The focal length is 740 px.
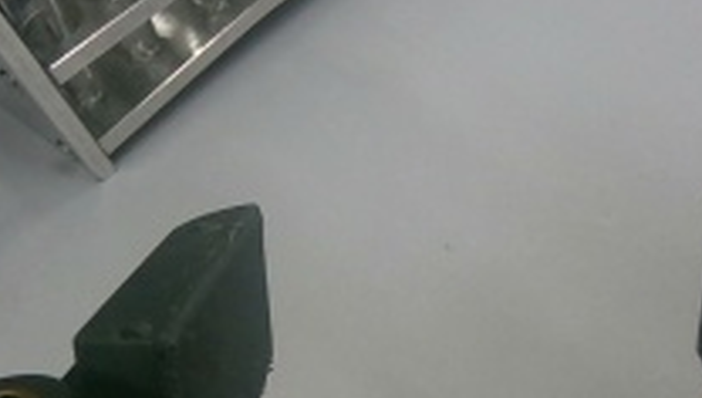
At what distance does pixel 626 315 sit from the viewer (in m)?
0.18

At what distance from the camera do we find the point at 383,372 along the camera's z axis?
187mm

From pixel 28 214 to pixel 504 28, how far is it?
167mm

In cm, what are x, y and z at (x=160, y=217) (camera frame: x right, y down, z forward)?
(-5.7, 0.6, 23.2)

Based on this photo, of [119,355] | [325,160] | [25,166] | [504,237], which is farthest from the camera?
[25,166]

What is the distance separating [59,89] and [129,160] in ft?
0.12

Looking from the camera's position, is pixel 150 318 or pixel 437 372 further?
pixel 437 372

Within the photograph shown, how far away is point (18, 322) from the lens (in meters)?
0.22

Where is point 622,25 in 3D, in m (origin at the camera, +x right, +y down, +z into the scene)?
(0.092, -0.059, 0.245)

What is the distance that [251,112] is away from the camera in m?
0.25

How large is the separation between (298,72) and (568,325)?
130 mm

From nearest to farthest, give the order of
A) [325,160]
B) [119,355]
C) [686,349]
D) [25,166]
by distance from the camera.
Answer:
[119,355] < [686,349] < [325,160] < [25,166]

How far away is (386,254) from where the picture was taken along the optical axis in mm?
209

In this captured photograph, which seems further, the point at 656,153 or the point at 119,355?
the point at 656,153

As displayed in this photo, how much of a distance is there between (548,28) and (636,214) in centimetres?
8.1

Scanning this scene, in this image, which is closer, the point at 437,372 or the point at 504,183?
the point at 437,372

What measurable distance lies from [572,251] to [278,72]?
4.77 inches

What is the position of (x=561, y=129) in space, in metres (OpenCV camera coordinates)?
(0.065, -0.021, 0.223)

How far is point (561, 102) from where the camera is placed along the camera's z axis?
0.23 metres

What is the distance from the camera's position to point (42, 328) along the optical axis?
0.22 m

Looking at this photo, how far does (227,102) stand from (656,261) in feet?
0.49

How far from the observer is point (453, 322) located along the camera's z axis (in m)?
0.19

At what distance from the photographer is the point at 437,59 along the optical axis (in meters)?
0.25
